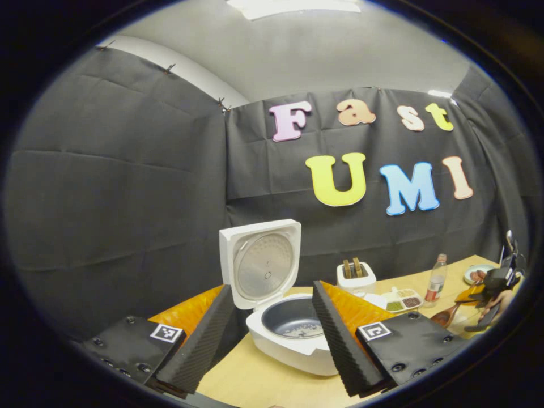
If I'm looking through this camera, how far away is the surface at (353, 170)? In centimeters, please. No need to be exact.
94
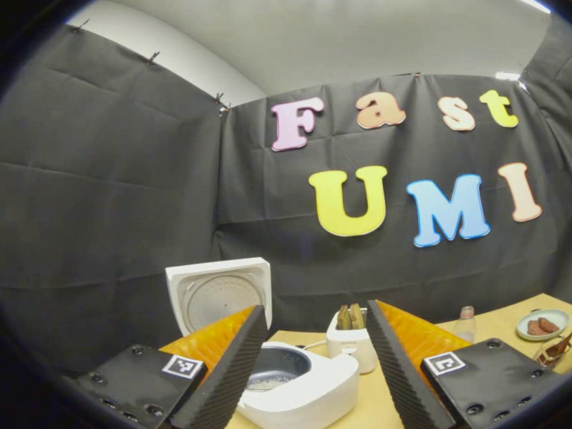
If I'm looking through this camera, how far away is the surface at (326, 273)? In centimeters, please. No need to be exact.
97
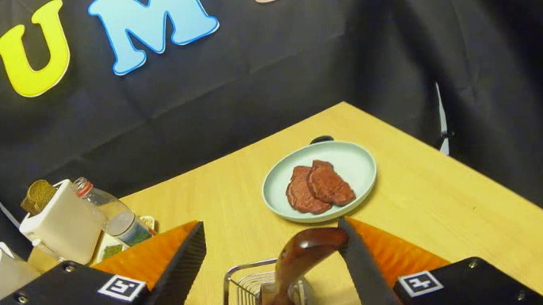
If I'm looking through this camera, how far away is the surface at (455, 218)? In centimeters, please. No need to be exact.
26
